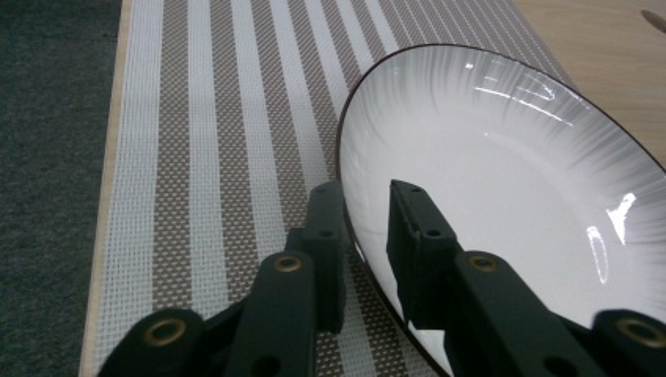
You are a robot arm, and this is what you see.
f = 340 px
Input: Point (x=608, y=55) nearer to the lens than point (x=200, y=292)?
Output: Nope.
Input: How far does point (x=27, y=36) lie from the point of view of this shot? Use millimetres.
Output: 917 mm.
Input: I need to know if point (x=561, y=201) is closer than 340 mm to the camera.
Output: Yep.
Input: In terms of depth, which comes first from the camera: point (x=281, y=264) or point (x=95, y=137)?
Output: Point (x=281, y=264).
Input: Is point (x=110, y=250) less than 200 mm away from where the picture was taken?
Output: Yep.
